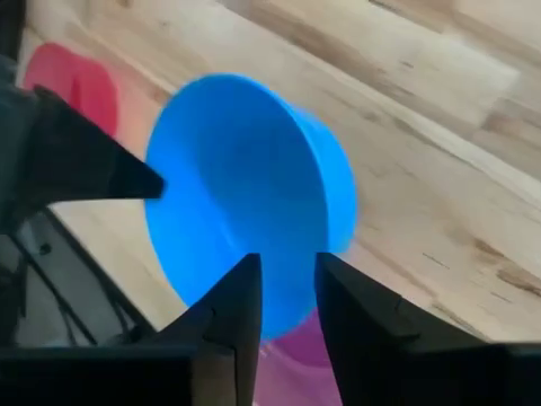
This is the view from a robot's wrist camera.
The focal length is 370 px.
What is the depth value of the point at (267, 320), in inches? A rough figure will do. I'd estimate 6 in.
At what distance from the camera does the point at (437, 227) appear, in inches? A rough figure will do. Roughly 9 in from the viewpoint.
I'm trying to tell which is farther from the camera, the point at (388, 147) or the point at (184, 268). It would be the point at (388, 147).
Determine the distance from the point at (388, 147) to the point at (184, 268). (in inches) A rough figure will do. Just about 6 in.
Is the point at (213, 309) or is the point at (115, 174) the farther one from the camera? The point at (115, 174) is further.
What is the direct line distance between the point at (115, 174) and the point at (267, 320), in inches? A rough figure will do. I'd say 4 in.
